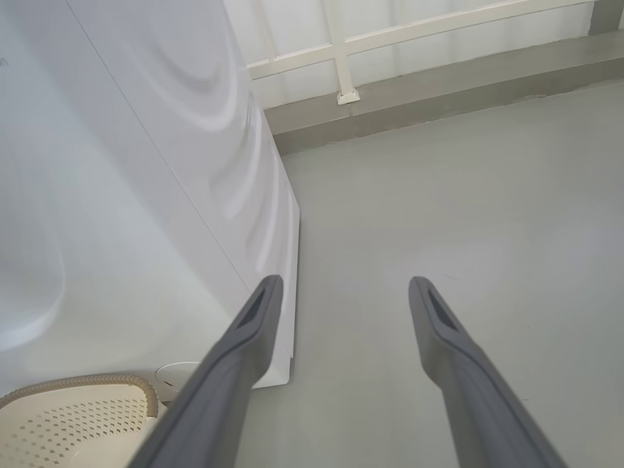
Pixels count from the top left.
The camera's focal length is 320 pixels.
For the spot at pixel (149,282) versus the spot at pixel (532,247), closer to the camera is the spot at pixel (149,282).
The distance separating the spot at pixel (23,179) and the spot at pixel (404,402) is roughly forty-four centimetres.
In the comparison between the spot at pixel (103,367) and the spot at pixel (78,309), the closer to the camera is the spot at pixel (78,309).
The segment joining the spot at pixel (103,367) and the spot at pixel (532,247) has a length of sixty-six centimetres.
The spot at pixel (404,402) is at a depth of thirty-nine centimetres.
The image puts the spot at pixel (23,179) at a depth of twenty-three centimetres.
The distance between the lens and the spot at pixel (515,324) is forty-two centimetres.
